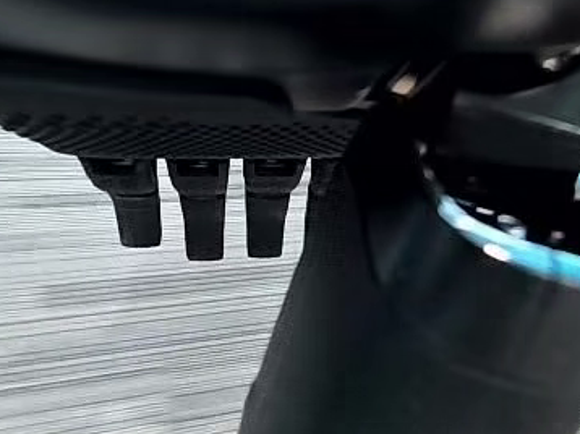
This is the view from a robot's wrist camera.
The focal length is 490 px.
The depth of the surface at (102,180) is thirteen centimetres.
The distance between the lens and the surface at (550,230) is seven centimetres.
Of the surface at (161,387) and the surface at (251,110), the one in front from the camera's view is the surface at (251,110).
